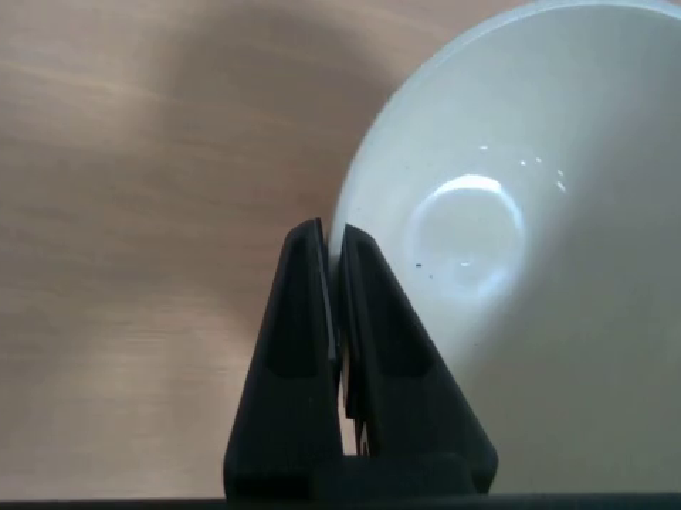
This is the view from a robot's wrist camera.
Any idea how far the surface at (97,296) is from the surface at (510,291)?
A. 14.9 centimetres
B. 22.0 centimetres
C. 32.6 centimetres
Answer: A.
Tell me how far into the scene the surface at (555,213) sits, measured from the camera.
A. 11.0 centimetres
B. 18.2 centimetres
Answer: B.
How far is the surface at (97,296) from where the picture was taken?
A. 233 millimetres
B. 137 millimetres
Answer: B.
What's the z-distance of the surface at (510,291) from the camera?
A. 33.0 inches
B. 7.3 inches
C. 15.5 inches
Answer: B.
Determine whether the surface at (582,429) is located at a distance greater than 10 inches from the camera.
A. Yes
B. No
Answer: B.
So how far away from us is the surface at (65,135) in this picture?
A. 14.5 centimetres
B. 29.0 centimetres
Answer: A.
